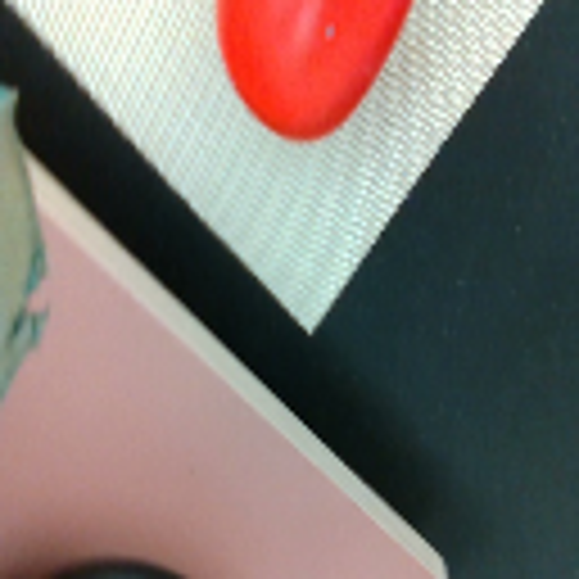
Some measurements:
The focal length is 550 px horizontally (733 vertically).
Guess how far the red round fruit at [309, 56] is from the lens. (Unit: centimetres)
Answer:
13.5 centimetres, roughly.
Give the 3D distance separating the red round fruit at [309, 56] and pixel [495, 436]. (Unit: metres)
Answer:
Close to 0.139 metres.
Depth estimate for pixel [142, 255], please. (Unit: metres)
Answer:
Looks like 0.192 metres.
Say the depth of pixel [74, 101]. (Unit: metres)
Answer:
Somewhere near 0.177 metres.
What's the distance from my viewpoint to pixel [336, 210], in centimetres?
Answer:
It's 18.7 centimetres away.
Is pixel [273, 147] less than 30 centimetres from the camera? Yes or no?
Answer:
yes
